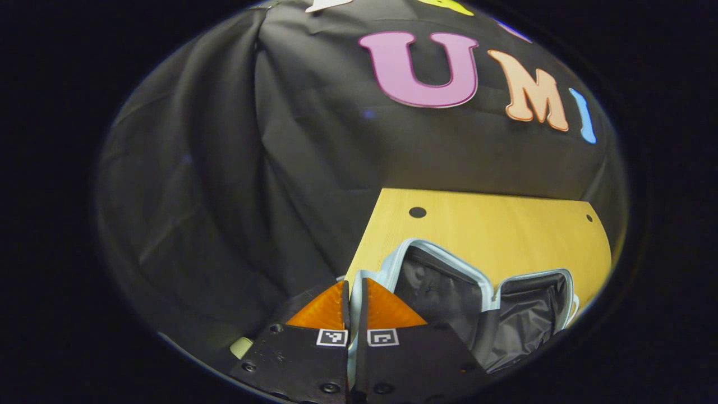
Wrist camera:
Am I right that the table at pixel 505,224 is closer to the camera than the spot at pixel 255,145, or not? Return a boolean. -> True
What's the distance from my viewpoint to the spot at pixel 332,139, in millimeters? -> 594 millimeters
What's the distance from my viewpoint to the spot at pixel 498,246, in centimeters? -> 35.7 centimeters
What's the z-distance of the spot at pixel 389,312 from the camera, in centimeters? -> 8.8 centimeters
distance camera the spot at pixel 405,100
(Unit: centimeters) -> 42.9 centimeters
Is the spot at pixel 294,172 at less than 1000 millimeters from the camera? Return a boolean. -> True
